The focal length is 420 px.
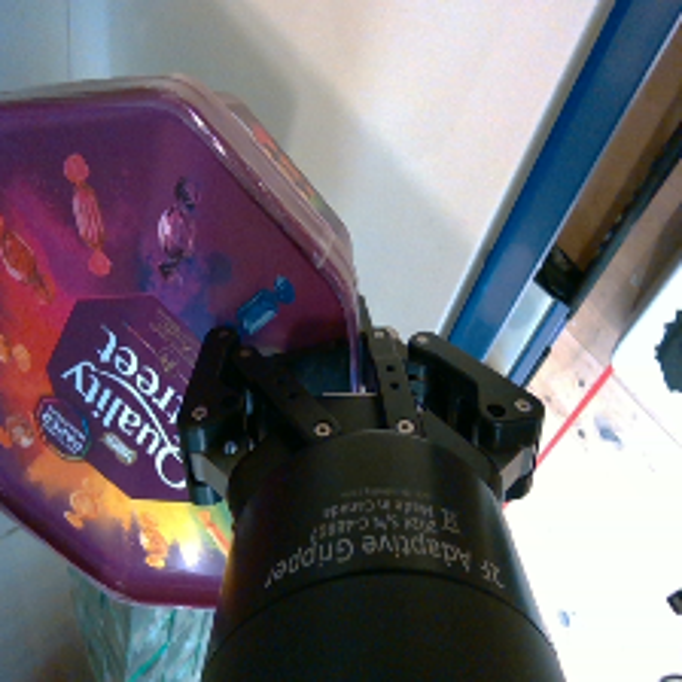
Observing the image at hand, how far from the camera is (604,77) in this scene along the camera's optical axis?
18.6 cm

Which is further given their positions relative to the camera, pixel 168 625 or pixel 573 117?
pixel 168 625

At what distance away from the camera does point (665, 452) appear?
843 millimetres

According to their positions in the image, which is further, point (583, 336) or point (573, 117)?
point (583, 336)

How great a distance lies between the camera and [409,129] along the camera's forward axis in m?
0.232

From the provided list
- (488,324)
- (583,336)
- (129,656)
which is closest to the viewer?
(488,324)

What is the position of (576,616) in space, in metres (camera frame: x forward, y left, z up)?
(1.048, -0.611, -0.534)

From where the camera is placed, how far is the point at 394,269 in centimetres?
26.3

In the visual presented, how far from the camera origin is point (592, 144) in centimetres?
20.4

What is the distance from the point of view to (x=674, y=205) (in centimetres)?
74.7

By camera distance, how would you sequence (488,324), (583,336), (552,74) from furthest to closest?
1. (583,336)
2. (488,324)
3. (552,74)

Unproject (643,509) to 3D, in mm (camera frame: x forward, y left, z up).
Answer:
(891, -665, -281)

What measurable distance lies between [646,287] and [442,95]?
0.799 metres

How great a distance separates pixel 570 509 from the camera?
1000 mm

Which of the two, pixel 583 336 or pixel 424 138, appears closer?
pixel 424 138

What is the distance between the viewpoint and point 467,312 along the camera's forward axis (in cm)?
24.5

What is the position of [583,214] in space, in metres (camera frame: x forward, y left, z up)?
(0.487, -0.291, 0.109)

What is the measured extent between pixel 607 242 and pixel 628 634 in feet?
2.859

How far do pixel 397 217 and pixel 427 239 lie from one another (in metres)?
0.022

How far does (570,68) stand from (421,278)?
0.107m

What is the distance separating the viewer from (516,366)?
675 mm

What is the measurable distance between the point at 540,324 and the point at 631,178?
223mm

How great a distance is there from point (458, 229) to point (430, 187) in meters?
0.024
